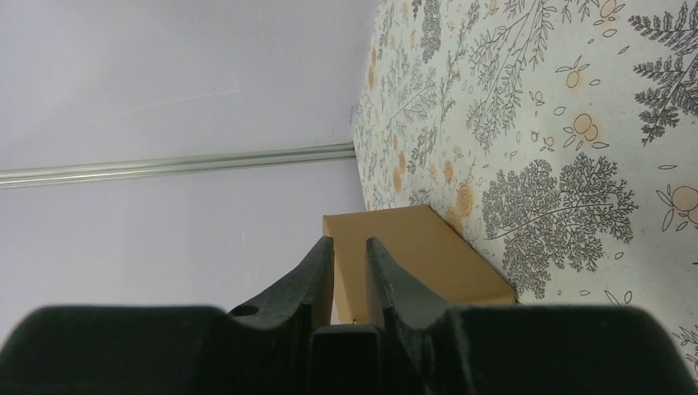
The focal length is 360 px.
* **camera depth of the spot at pixel (172, 269):** 0.767 m
* **camera depth of the spot at pixel (504, 98):** 0.244 m
* **camera depth of the spot at pixel (417, 166):** 0.425 m
* **camera depth of the spot at pixel (251, 44):** 0.590 m
* **camera depth of the spot at pixel (146, 207):** 0.816 m
